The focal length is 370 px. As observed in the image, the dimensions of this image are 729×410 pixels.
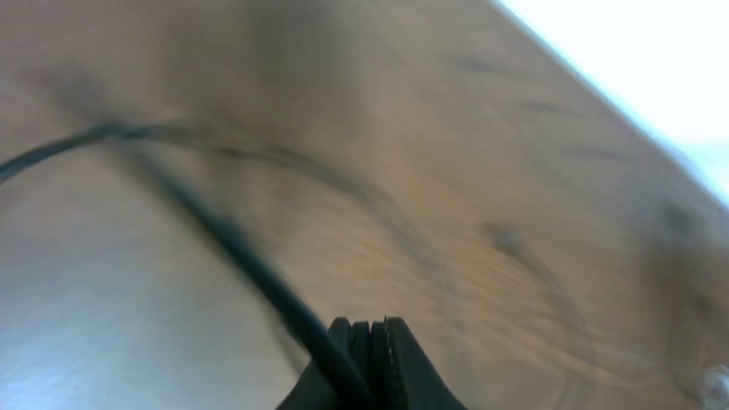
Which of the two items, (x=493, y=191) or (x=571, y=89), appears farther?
(x=571, y=89)

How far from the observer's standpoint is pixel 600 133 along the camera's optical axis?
1.453 feet

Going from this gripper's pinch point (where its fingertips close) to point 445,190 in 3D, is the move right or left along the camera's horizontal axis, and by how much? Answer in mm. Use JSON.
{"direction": "right", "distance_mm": 70}

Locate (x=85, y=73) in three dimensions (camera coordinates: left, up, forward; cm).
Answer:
(15.9, 7.5, 20.7)

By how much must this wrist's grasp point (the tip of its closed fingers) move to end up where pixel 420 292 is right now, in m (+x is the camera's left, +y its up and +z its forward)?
(-0.046, -0.039, 0.218)

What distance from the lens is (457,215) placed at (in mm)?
333

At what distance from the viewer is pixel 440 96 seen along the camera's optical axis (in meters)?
0.327

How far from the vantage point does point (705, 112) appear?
456 millimetres

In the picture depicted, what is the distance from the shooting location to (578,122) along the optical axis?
42.1 cm

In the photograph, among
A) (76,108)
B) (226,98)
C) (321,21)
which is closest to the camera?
(76,108)

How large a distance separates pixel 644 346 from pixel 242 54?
57.6cm

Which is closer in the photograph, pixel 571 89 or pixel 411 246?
pixel 411 246

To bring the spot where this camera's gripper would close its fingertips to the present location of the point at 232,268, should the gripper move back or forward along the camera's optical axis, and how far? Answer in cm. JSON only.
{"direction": "forward", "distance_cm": 14.6}

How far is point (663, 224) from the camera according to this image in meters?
0.509

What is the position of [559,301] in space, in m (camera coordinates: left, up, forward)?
(-0.209, -0.103, 0.399)

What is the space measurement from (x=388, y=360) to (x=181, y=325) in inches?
7.75

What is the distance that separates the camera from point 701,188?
567 millimetres

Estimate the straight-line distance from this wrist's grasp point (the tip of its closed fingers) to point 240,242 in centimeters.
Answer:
17.1

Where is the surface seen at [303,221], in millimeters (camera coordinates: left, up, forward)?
(46, -11, 265)

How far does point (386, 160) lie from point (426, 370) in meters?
0.242

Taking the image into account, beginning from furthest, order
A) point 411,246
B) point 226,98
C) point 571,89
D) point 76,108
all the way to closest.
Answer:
point 571,89 > point 411,246 > point 226,98 > point 76,108

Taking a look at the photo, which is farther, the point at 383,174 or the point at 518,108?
the point at 518,108

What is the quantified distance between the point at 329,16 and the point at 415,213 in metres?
0.168

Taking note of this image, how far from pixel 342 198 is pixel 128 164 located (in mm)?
139

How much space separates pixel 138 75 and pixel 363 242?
18.4 cm

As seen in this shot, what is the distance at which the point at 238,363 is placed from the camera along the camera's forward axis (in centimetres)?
24.2

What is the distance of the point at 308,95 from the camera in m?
0.269
